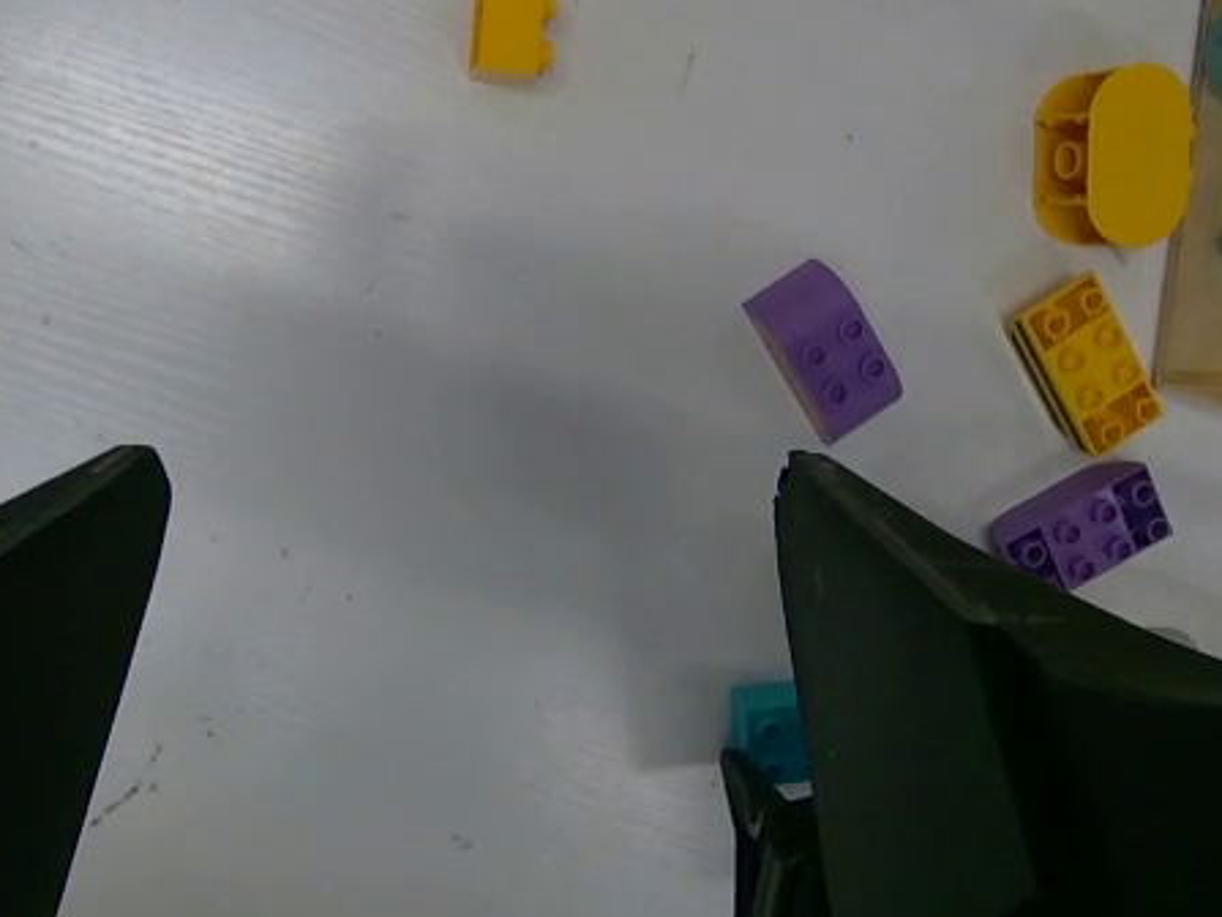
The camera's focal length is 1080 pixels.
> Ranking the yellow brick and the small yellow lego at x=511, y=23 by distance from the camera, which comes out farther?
yellow brick
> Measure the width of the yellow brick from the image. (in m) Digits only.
0.037
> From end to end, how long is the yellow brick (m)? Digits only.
0.064
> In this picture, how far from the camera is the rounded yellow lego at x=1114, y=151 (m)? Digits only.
0.365
